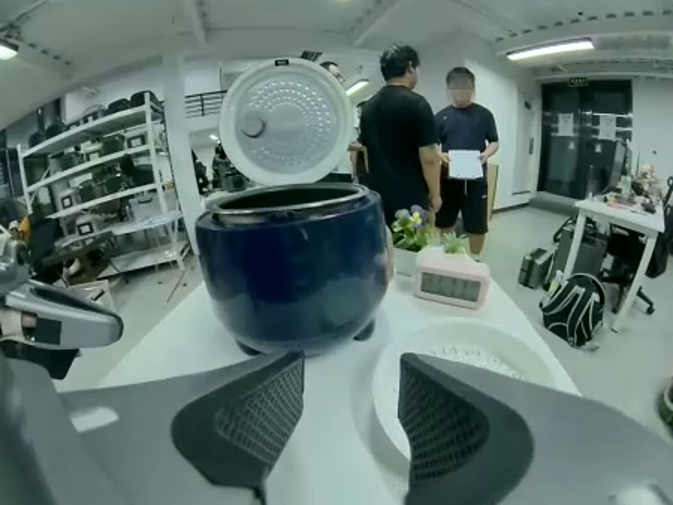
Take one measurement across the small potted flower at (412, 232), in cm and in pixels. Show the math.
Physical size: about 14.8 cm
Opposite edges: (412, 206), (412, 274)
Size in the image = 274 - 206 = 68 px
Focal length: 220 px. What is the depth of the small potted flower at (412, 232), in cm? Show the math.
Depth = focal length * physical size / size in the image = 220 * 14.8 / 68 = 47.9 cm
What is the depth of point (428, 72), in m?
2.961
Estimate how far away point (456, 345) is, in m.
0.301
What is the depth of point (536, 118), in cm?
333.7
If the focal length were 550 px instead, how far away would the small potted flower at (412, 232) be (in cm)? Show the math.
Depth = focal length * physical size / size in the image = 550 * 14.8 / 68 = 119.7 cm
